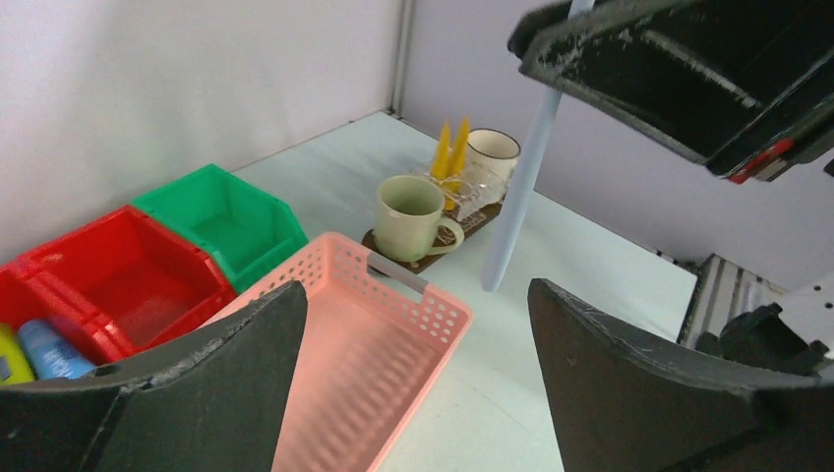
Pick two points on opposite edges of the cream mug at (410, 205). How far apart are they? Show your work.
True size ≈ 11.2 cm
Endpoints: (402, 176), (424, 255)
Size in pixels = √((424 - 402)² + (255 - 176)²) = 82 px
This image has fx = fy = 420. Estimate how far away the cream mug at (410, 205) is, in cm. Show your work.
Depth = focal length × true size / size in pixels = 420 × 11.2 / 82 = 57.4 cm
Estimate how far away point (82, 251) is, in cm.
47.2
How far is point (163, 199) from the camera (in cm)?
54.0
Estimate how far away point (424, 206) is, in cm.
58.7
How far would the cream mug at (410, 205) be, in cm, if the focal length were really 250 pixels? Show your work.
Depth = focal length × true size / size in pixels = 250 × 11.2 / 82 = 34.1 cm
